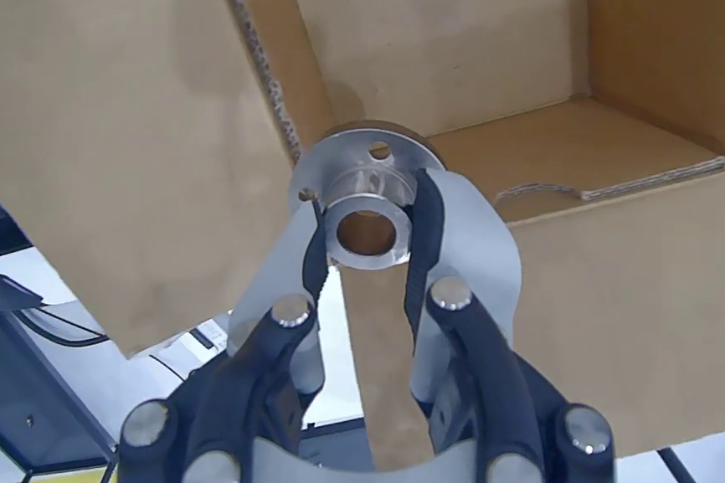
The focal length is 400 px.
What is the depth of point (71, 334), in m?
1.209
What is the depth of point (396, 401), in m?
0.203
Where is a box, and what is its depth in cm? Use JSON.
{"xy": [629, 7], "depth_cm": 25.7}
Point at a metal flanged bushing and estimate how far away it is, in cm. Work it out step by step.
Location: (362, 169)
Opposite edges: (333, 258), (387, 124)
Span in the image = sqrt((387 - 333)^2 + (258 - 124)^2) = 144 px
Real span: about 4.4 cm
Depth = focal length * real span / span in the image = 400 * 4.4 / 144 = 12.2 cm
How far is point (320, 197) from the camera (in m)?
0.127
